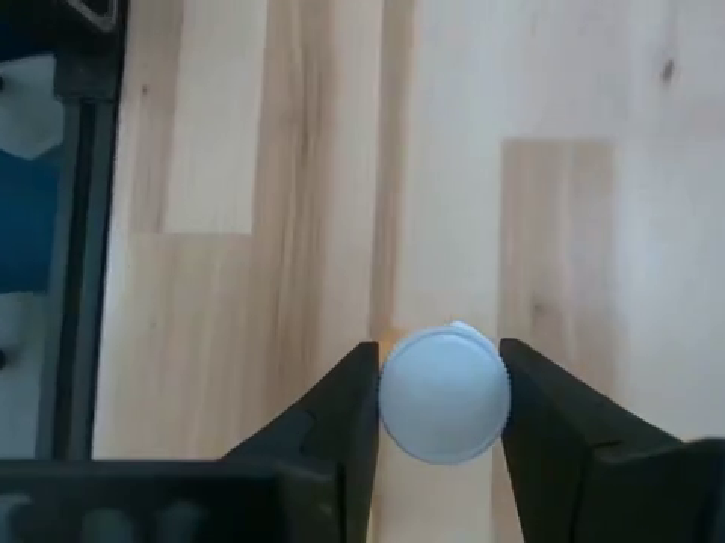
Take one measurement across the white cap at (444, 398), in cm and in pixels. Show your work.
Real span ≈ 2.7 cm
Edge pixels: (444, 326), (444, 462)
Span in pixels = 462 - 326 = 136 px
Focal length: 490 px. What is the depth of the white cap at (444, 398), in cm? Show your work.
Depth = focal length × real span / span in pixels = 490 × 2.7 / 136 = 9.7 cm
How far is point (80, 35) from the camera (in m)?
0.170
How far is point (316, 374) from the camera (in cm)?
17.2
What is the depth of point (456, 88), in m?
0.174
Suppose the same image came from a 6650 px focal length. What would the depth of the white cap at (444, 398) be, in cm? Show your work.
Depth = focal length × real span / span in pixels = 6650 × 2.7 / 136 = 132.0 cm
